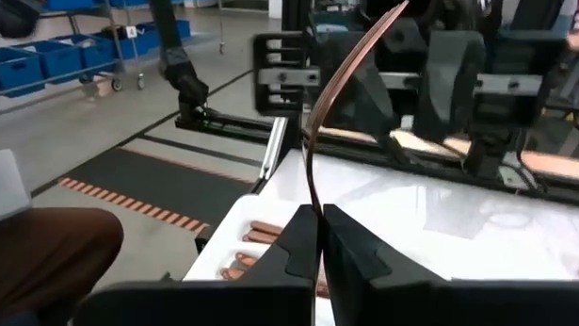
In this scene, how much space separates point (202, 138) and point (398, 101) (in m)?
2.312

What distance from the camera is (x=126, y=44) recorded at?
301.5 centimetres

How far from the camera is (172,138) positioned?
7.798 feet

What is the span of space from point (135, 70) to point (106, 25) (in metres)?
0.476

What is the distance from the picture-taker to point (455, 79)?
0.563 feet

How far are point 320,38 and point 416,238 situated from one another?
0.286 meters

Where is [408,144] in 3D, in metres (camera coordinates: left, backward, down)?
(-0.241, -0.619, -0.037)

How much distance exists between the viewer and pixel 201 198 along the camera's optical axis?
1778 mm

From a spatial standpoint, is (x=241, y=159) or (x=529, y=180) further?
(x=241, y=159)

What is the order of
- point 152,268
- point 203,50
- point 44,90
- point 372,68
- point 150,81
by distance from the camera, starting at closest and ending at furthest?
1. point 372,68
2. point 152,268
3. point 44,90
4. point 150,81
5. point 203,50

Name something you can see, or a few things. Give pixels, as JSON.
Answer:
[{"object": "slim copper utensil", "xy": [340, 82]}]

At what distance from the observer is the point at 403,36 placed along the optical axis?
18.6cm

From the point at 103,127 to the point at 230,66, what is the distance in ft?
5.996

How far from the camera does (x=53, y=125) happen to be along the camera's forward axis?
2.465 meters

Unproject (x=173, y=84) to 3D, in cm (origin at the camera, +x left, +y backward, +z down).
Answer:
(25.0, -65.6, -17.0)

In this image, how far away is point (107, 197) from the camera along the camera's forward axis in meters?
1.758

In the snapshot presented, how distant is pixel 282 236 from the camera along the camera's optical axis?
79mm

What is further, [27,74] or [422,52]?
[27,74]
